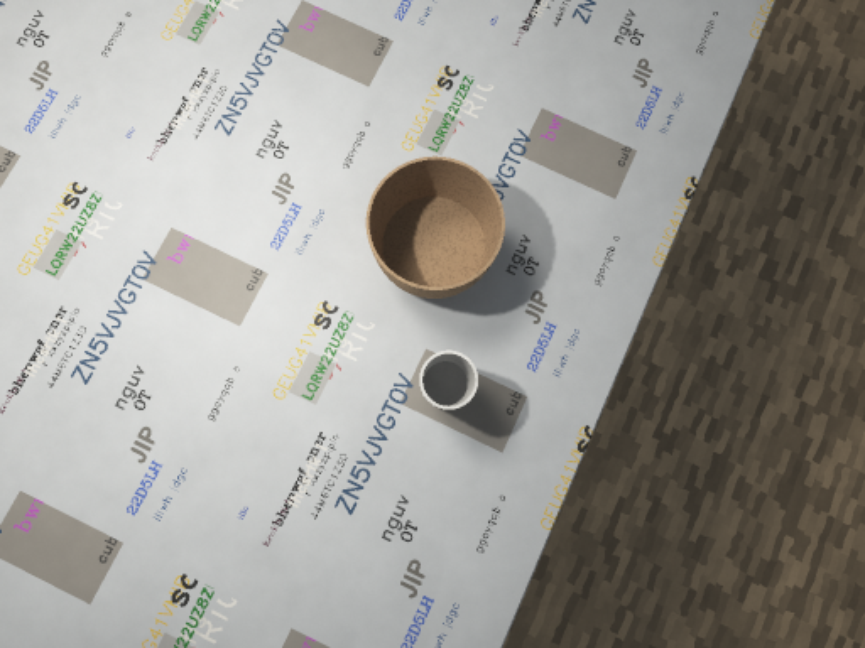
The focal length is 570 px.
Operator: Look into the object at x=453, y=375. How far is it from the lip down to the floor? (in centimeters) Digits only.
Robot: 6.7
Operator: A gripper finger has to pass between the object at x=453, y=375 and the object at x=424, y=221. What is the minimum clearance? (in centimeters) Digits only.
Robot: 5.4
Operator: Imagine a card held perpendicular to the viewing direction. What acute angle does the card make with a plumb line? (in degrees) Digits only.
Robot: 81
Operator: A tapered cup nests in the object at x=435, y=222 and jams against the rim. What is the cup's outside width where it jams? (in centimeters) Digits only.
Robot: 11.9
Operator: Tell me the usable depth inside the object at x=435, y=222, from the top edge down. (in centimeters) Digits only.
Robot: 7.3
